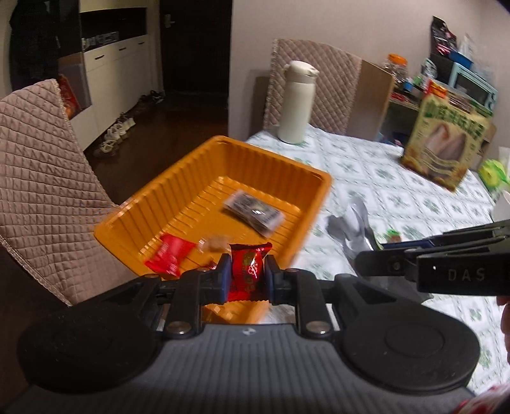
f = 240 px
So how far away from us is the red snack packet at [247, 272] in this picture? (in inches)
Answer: Roughly 5.2 inches
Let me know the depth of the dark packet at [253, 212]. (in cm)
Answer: Roughly 33.5 centimeters
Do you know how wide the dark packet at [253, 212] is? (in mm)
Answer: Roughly 40 millimeters
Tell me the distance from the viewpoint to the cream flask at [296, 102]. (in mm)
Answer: Roughly 464 millimeters
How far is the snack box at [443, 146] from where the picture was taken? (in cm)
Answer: Roughly 41.0 centimeters
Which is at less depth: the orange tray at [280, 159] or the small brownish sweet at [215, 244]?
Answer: The small brownish sweet
